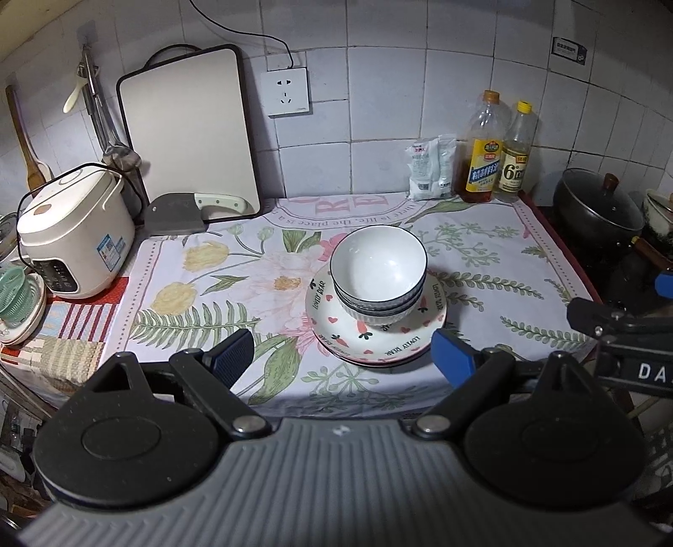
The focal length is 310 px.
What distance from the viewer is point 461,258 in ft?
1.83

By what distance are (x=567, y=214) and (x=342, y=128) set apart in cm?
53.9

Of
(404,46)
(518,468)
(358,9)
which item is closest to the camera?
(518,468)

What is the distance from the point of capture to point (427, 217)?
64.5 cm

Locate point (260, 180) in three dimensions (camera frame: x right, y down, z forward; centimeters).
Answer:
(-17.7, -17.8, 67.9)

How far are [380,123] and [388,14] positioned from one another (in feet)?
0.77

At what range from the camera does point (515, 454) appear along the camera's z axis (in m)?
0.04

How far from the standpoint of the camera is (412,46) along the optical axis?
48.7 centimetres

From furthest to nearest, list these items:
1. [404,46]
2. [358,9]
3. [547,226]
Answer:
[547,226] > [404,46] > [358,9]

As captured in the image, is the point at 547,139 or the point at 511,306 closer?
the point at 511,306

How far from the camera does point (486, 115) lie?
21.93 inches

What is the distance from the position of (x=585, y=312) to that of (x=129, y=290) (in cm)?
68.6

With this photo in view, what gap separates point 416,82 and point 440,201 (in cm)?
27.4

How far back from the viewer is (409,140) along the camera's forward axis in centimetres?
63.5

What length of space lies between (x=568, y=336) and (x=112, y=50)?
1015 millimetres

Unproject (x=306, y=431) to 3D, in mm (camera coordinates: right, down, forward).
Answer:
(-7, 36, 58)

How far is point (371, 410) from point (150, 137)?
0.65 m

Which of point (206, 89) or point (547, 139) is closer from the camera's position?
point (206, 89)

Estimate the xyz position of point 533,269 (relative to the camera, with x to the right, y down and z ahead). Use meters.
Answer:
(0.379, 0.020, 0.525)

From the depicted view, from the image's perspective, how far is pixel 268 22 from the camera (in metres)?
0.44

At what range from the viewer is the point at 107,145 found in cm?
52.6

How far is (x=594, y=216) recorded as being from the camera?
0.49 meters

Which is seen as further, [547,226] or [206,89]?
[547,226]
